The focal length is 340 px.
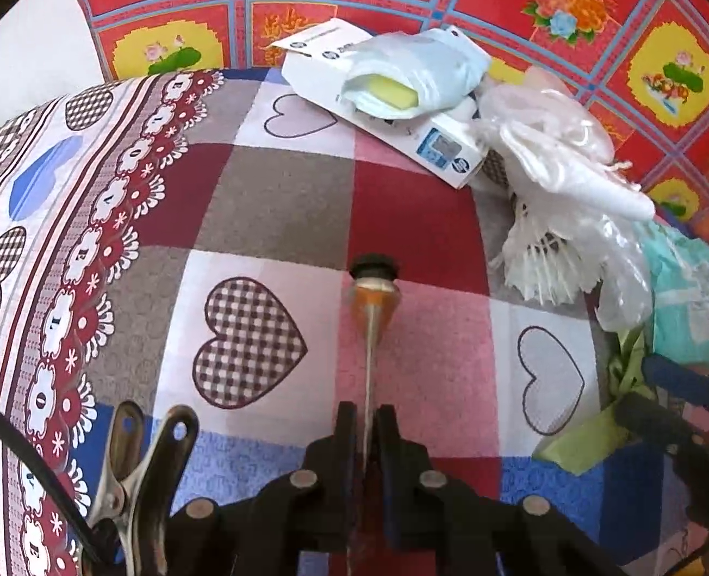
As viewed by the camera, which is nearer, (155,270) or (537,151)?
(537,151)

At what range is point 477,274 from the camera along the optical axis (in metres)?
0.165

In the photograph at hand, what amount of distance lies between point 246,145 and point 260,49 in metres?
0.119

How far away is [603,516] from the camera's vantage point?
110mm

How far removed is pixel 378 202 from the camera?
17.6 cm

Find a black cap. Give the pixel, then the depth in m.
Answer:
(374, 266), 0.129 m

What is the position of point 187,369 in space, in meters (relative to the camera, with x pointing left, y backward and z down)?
(0.068, -0.121, 0.032)

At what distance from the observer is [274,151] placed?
0.603 feet

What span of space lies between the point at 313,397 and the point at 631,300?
0.142 m

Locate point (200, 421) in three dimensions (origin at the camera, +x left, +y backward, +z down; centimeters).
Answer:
(6.1, -11.2, 5.0)

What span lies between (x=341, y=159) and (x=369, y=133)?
0.036 metres

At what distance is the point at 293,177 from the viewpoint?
17.5cm

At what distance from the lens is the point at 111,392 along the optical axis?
0.359ft

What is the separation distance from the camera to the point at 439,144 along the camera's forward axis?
170 millimetres

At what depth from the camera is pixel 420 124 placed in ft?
0.545

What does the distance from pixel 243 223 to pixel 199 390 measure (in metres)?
0.082

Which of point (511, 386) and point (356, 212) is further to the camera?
point (356, 212)

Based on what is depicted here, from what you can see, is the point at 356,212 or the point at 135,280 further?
the point at 356,212
